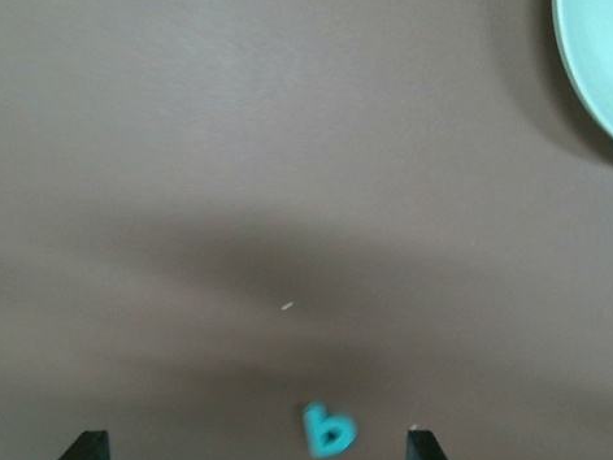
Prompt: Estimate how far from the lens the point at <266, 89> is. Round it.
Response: Around 28 cm

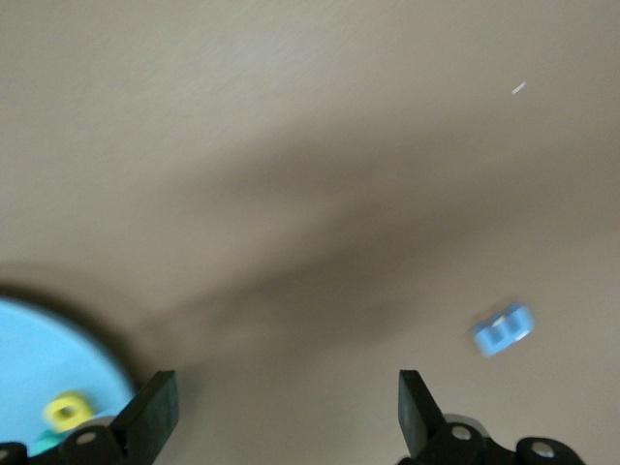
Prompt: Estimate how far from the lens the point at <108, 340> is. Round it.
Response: Around 25 cm

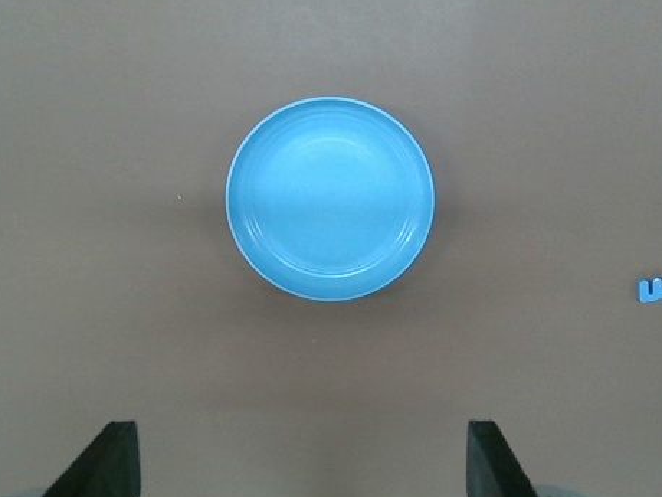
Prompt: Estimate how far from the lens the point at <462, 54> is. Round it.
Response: Around 51 cm

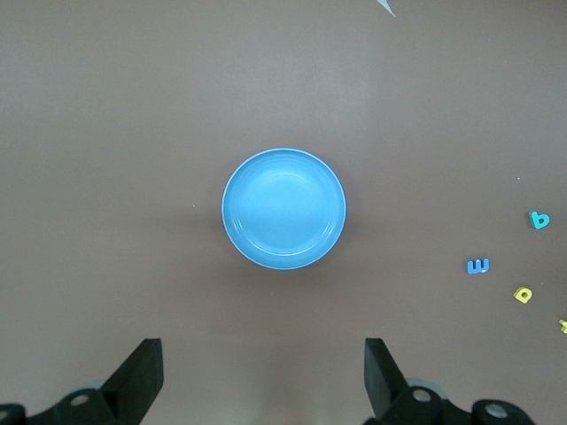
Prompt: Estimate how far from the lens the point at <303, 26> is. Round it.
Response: Around 52 cm

